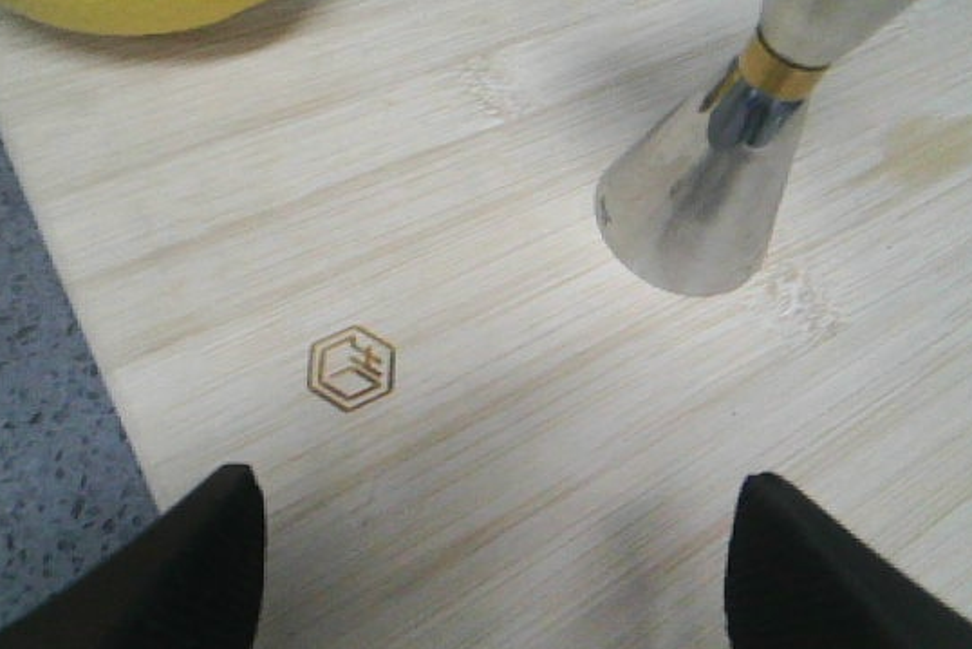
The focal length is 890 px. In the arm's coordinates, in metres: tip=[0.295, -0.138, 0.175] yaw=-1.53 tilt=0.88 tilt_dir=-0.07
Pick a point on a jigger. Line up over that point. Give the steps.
Jigger: at (687, 206)
Going straight down, the gripper lands at: (458, 596)
Gap right in the image ≈ 0.042 m
Gap up in the image ≈ 0.075 m
Image right, in the arm's axes = (cos(yaw), sin(yaw)) = (cos(-1.53), sin(-1.53)) = (0.041, -0.999)
Image up, in the arm's axes = (-sin(yaw), cos(yaw)) = (0.999, 0.041)
Move = gap right · image right + gap up · image up = 0.042 · (0.041, -0.999) + 0.075 · (0.999, 0.041) = (0.077, -0.039) m
Target = tip + move = (0.295, -0.138) + (0.077, -0.039) = (0.372, -0.177) m
Distance to move = √(0.077² + (-0.039)²) = 0.086 m
Lined up before moving (within 0.02 m)? 0.086 ≥ 0.02, so no
